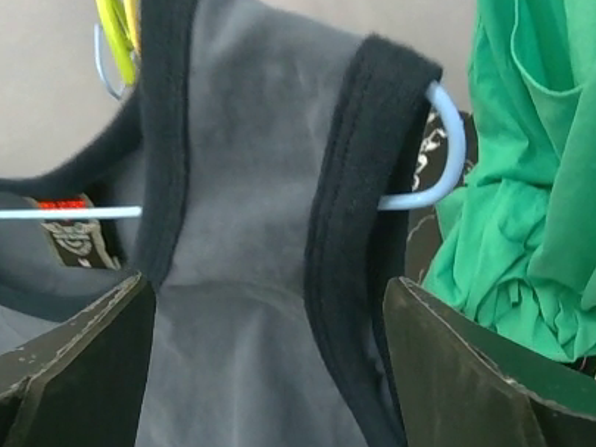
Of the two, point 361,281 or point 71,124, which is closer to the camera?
point 361,281

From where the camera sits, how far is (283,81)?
0.143 meters

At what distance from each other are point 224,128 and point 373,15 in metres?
0.681

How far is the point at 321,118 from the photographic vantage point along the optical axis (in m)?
0.141

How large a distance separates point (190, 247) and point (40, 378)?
0.333 feet

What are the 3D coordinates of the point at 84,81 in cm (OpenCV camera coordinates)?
(-31.5, -21.0, 83.2)

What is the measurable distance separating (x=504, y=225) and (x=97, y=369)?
1.633 feet

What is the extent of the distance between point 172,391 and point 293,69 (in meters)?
0.179

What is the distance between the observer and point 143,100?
154mm

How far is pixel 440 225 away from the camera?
652mm

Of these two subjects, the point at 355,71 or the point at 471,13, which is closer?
the point at 355,71

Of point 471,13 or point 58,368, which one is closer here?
point 58,368

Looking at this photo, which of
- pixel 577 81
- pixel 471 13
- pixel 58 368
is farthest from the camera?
pixel 471 13

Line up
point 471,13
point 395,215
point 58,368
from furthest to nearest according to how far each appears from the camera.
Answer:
1. point 471,13
2. point 395,215
3. point 58,368

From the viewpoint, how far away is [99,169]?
220 mm

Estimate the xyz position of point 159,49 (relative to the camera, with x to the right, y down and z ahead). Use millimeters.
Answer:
(-35, -45, 145)

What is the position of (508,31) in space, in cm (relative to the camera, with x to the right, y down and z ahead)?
(18.2, -16.6, 50.3)

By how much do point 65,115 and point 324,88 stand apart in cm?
78.0

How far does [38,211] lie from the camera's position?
0.247m

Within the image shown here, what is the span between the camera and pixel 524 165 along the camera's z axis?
0.574 meters

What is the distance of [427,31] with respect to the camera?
29.30 inches

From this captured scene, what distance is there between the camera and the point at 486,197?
22.67 inches

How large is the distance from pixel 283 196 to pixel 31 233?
0.165 metres
